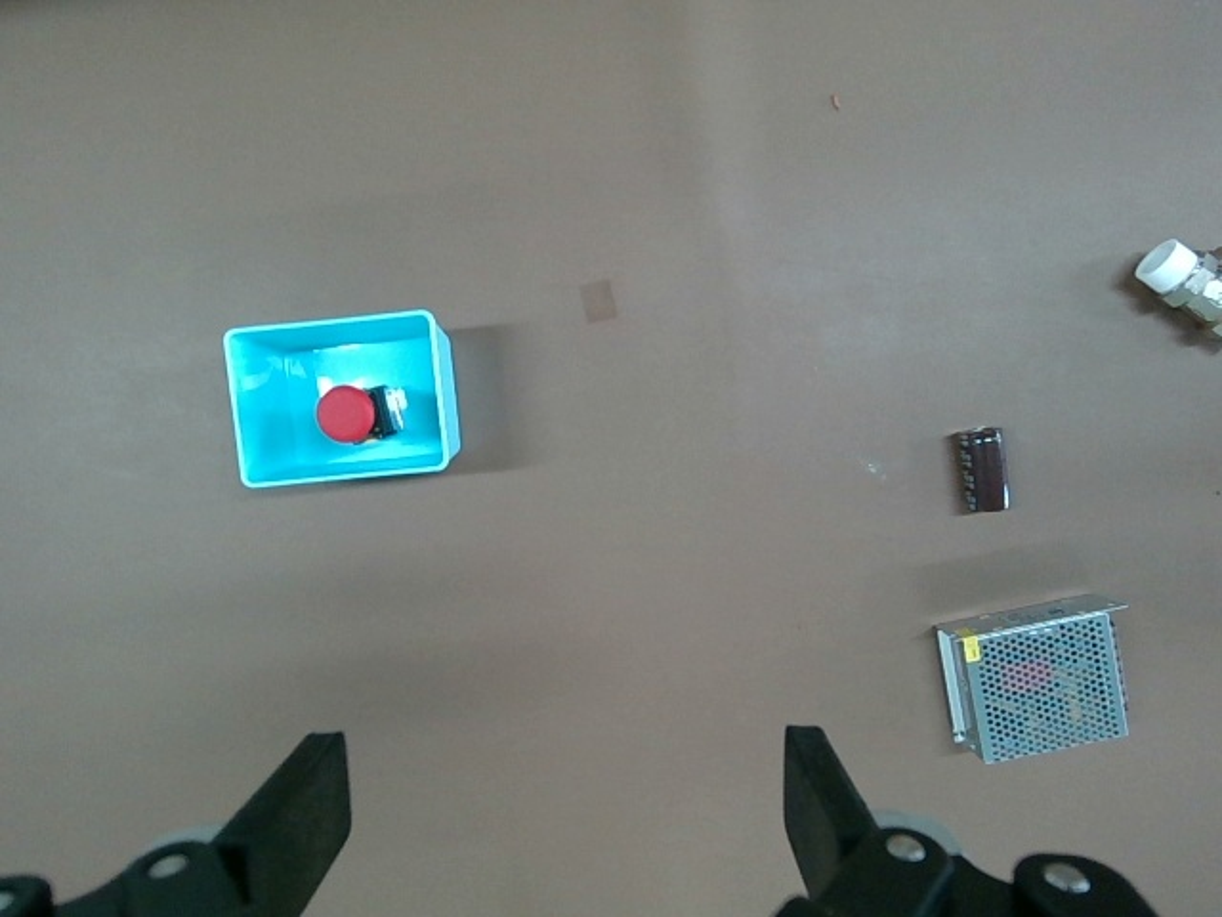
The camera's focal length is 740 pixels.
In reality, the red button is 3.8 cm wide.
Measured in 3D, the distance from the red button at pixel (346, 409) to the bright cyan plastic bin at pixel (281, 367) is 10.3 cm.
